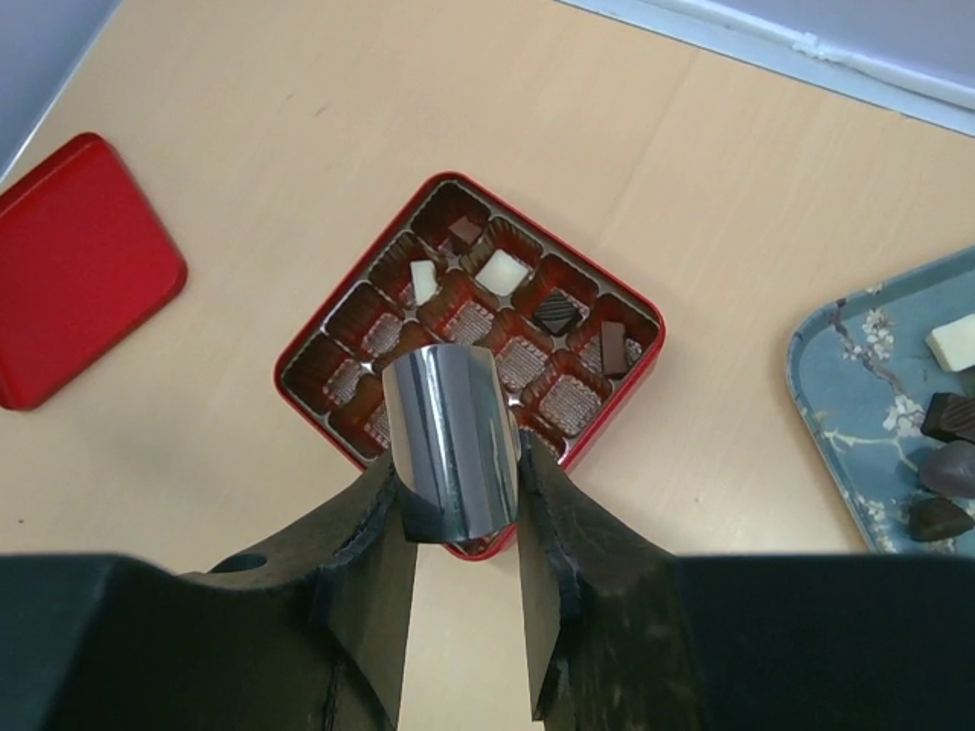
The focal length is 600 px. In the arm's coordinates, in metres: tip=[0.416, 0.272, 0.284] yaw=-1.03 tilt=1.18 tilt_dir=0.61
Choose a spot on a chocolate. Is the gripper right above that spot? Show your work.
Chocolate: at (936, 518)
Going straight down, the gripper lands at: (469, 447)
Error right in the image ≈ 0.209 m
Error up in the image ≈ -0.012 m
Image right, in the arm's axes = (cos(yaw), sin(yaw)) = (cos(-1.03), sin(-1.03)) = (0.515, -0.857)
Image up, in the arm's axes = (-sin(yaw), cos(yaw)) = (0.857, 0.515)
Move = error right · image right + error up · image up = 0.209 · (0.515, -0.857) + (-0.012) · (0.857, 0.515) = (0.097, -0.185) m
New position = tip + move = (0.416, 0.272) + (0.097, -0.185) = (0.513, 0.087) m
Length of the move = √(0.097² + (-0.185)²) = 0.209 m
Lined up (within 0.02 m)? 0.209 ≥ 0.02, so no
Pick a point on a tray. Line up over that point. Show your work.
Tray: at (864, 373)
Going straight down, the gripper lands at: (469, 447)
Error right in the image ≈ 0.194 m
Error up in the image ≈ 0.076 m
Image right, in the arm's axes = (cos(yaw), sin(yaw)) = (cos(-1.03), sin(-1.03)) = (0.515, -0.857)
Image up, in the arm's axes = (-sin(yaw), cos(yaw)) = (0.857, 0.515)
Move = error right · image right + error up · image up = 0.194 · (0.515, -0.857) + 0.076 · (0.857, 0.515) = (0.165, -0.127) m
New position = tip + move = (0.416, 0.272) + (0.165, -0.127) = (0.581, 0.145) m
Length of the move = √(0.165² + (-0.127)²) = 0.208 m
Lined up before the move (within 0.02 m)? 0.208 ≥ 0.02, so no
